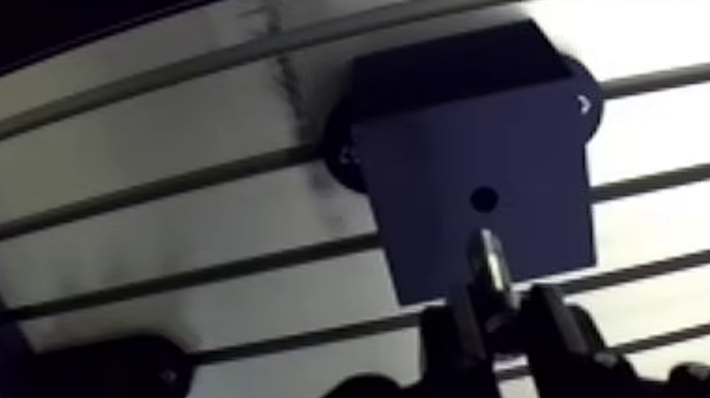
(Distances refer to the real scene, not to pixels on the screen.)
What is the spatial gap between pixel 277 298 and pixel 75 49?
15.3cm

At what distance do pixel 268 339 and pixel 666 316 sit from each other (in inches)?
8.25

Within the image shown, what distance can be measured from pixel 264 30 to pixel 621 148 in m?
0.163

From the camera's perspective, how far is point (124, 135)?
1.005 feet

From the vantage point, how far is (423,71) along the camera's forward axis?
254 mm

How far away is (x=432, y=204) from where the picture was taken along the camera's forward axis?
0.239 m

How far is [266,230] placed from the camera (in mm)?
330

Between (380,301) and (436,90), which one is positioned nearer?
(436,90)

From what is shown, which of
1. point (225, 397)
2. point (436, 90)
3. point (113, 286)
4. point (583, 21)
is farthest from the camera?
point (225, 397)

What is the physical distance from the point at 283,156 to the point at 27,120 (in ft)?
0.406

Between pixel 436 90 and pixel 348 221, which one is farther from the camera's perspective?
pixel 348 221

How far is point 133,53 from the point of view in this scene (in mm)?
287

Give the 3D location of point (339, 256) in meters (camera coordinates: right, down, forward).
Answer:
(-0.007, 0.027, 0.336)

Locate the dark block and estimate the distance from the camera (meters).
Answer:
[428, 148], 0.229 meters

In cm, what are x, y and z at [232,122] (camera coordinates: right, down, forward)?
(-5.2, -3.3, 30.3)

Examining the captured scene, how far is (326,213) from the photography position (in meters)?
0.324

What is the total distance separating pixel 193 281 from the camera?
13.75 inches

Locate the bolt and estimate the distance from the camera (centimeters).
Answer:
[488, 264], 18.6 centimeters

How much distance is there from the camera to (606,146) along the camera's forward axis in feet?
1.002
